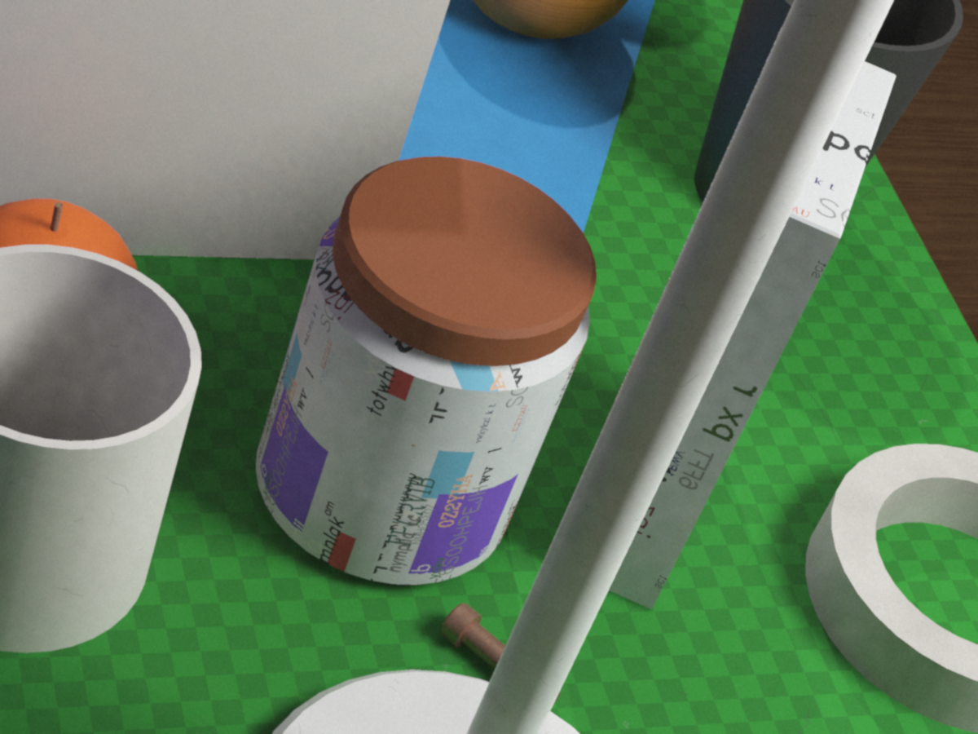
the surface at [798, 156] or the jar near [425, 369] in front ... the surface at [798, 156]
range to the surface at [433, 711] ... 67.3 cm
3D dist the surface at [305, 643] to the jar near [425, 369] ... 10.1 cm
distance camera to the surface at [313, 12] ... 73.8 cm
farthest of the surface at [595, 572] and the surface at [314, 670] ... the surface at [314, 670]
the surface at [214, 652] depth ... 68.4 cm
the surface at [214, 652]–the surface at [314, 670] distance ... 3.1 cm
